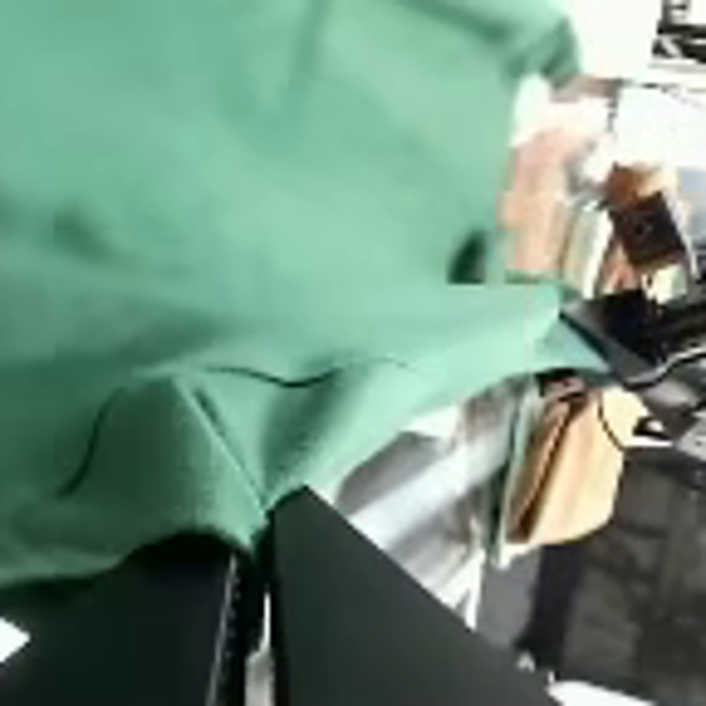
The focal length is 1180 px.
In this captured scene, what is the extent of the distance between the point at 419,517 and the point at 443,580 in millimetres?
104

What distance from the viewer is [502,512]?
100.0cm

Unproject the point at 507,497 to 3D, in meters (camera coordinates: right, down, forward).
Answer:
(0.128, 0.121, 1.001)

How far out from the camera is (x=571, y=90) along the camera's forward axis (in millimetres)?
880

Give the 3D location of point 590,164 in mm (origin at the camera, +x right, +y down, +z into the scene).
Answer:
(194, -155, 983)

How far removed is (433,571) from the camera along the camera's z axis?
83.9 centimetres

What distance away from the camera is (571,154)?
0.924 metres

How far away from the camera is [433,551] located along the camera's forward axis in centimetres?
83.2

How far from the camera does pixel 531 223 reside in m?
0.853

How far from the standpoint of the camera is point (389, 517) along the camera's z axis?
722mm

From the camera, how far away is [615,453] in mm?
1062

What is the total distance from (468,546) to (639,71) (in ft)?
1.623

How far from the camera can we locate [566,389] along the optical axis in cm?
98.7

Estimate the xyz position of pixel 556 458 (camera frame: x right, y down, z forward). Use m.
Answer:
(0.168, 0.088, 1.000)

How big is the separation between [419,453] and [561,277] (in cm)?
26.6
